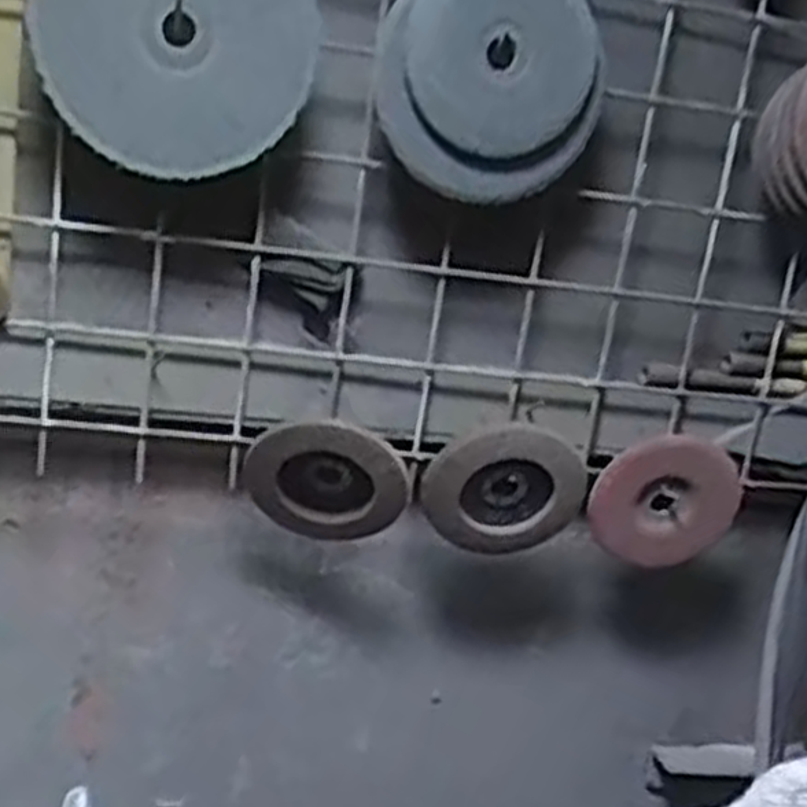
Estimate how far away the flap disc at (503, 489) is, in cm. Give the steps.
Endpoints: (420, 488), (586, 488)
True size ≈ 10.1 cm
Size in the image = 586 - 420 = 166 px
Focal length ≈ 1050 px
Distance from the camera = focal length × true size / size in the image = 1050 × 10.1 / 166 = 63.9 cm
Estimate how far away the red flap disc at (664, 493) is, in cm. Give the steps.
Endpoints: (587, 502), (741, 502)
True size ≈ 9.8 cm
Size in the image = 741 - 587 = 154 px
Distance from the camera = focal length × true size / size in the image = 1050 × 9.8 / 154 = 66.8 cm
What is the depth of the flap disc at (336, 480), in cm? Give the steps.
Endpoints: (242, 479), (408, 479)
True size ≈ 9.9 cm
Size in the image = 408 - 242 = 166 px
Distance from the camera = focal length × true size / size in the image = 1050 × 9.9 / 166 = 62.6 cm
